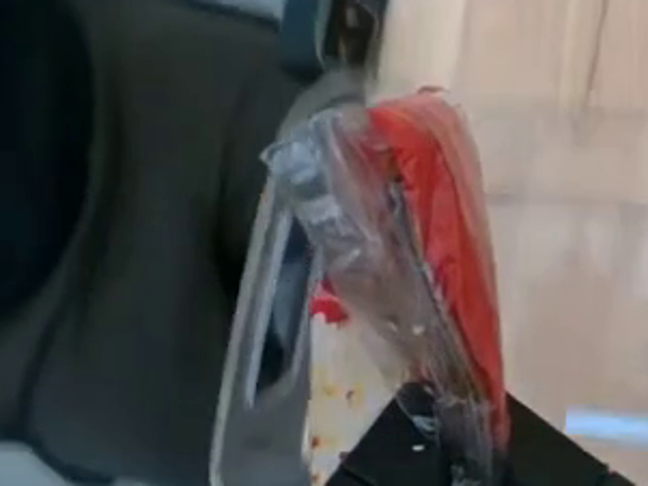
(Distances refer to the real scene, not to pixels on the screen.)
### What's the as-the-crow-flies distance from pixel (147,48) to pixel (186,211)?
6.7 inches

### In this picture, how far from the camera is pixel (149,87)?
25.7 inches

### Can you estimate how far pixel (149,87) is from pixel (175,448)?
12.8 inches

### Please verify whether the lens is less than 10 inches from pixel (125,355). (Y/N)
N

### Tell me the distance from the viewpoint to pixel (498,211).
12.6 inches

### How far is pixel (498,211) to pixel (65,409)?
19.3 inches

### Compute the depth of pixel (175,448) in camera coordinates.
24.6 inches

